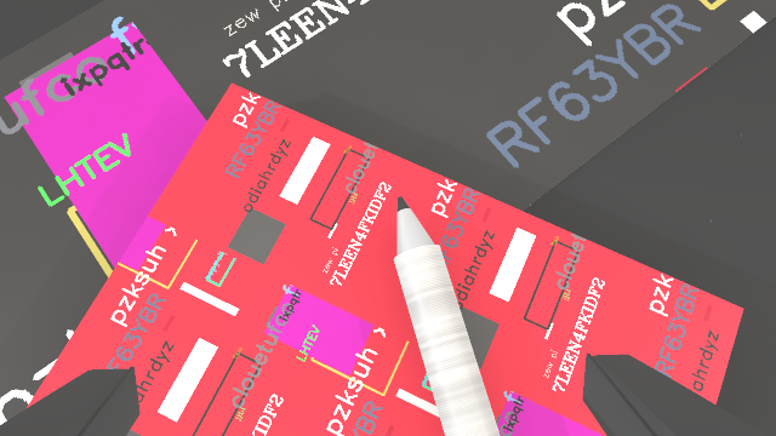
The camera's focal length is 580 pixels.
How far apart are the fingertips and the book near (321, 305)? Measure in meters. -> 0.106
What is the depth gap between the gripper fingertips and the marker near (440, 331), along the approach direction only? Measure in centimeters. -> 7.9
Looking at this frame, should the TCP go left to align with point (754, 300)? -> No
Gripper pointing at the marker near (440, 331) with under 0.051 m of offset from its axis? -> Yes
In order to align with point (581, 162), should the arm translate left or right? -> right
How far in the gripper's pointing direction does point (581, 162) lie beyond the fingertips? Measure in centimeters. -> 15.1
